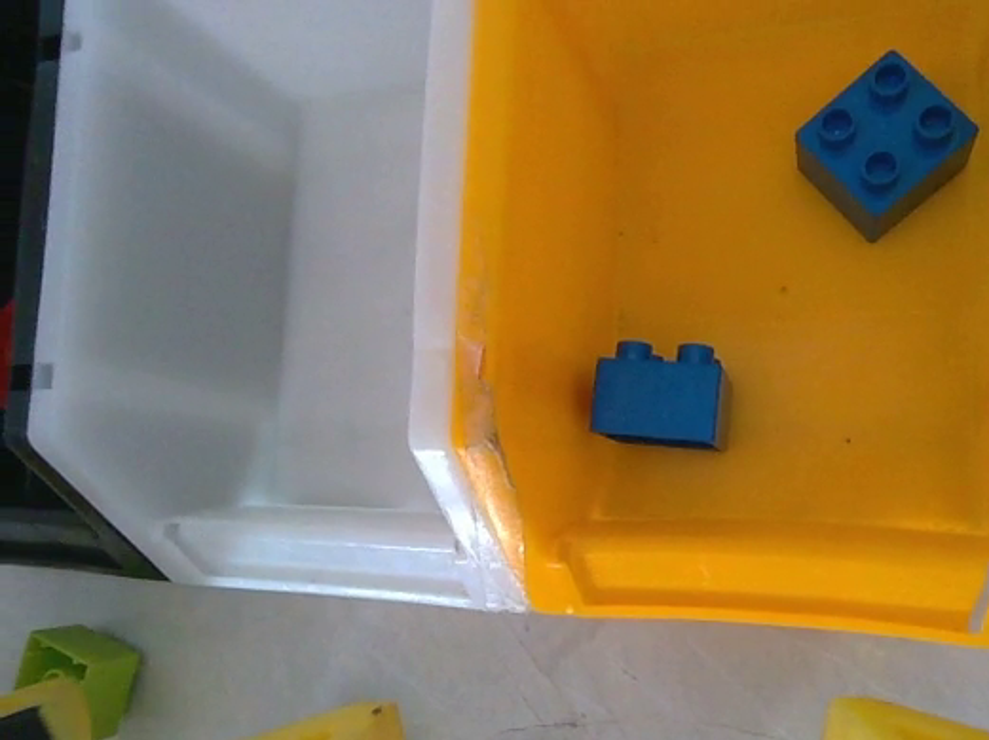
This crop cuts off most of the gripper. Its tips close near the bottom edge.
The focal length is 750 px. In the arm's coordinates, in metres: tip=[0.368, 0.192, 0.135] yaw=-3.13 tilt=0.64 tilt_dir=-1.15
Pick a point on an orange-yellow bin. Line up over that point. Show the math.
Orange-yellow bin: at (760, 572)
Spot straight below the gripper: (733, 632)
Offset right in the image ≈ 0.012 m
Offset up in the image ≈ 0.018 m
Image right, in the arm's axes = (cos(yaw), sin(yaw)) = (cos(-3.13), sin(-3.13)) = (-1.000, -0.012)
Image up, in the arm's axes = (-sin(yaw), cos(yaw)) = (0.012, -1.000)
Move = offset right × image right + offset up × image up = 0.012 × (-1.000, -0.012) + 0.018 × (0.012, -1.000) = (-0.012, -0.018) m
New position = tip + move = (0.368, 0.192) + (-0.012, -0.018) = (0.356, 0.174) m
Length of the move = √((-0.012)² + (-0.018)²) = 0.022 m
Already lined up (within 0.02 m)? 0.022 ≥ 0.02, so no
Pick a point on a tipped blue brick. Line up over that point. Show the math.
Tipped blue brick: at (657, 395)
Spot straight below the gripper: (733, 632)
Offset right in the image ≈ -0.011 m
Offset up in the image ≈ 0.060 m
Image right, in the arm's axes = (cos(yaw), sin(yaw)) = (cos(-3.13), sin(-3.13)) = (-1.000, -0.012)
Image up, in the arm's axes = (-sin(yaw), cos(yaw)) = (0.012, -1.000)
Move = offset right × image right + offset up × image up = -0.011 × (-1.000, -0.012) + 0.060 × (0.012, -1.000) = (0.012, -0.060) m
New position = tip + move = (0.368, 0.192) + (0.012, -0.060) = (0.380, 0.132) m
Length of the move = √(0.012² + (-0.060)²) = 0.061 m
Already lined up (within 0.02 m)? 0.061 ≥ 0.02, so no
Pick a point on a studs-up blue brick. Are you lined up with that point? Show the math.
Studs-up blue brick: at (885, 143)
Spot straight below the gripper: (733, 632)
Offset right in the image ≈ 0.044 m
Offset up in the image ≈ 0.121 m
Image right, in the arm's axes = (cos(yaw), sin(yaw)) = (cos(-3.13), sin(-3.13)) = (-1.000, -0.012)
Image up, in the arm's axes = (-sin(yaw), cos(yaw)) = (0.012, -1.000)
Move = offset right × image right + offset up × image up = 0.044 × (-1.000, -0.012) + 0.121 × (0.012, -1.000) = (-0.043, -0.122) m
New position = tip + move = (0.368, 0.192) + (-0.043, -0.122) = (0.325, 0.070) m
Length of the move = √((-0.043)² + (-0.122)²) = 0.129 m
Lined up (within 0.02 m)? 0.129 ≥ 0.02, so no
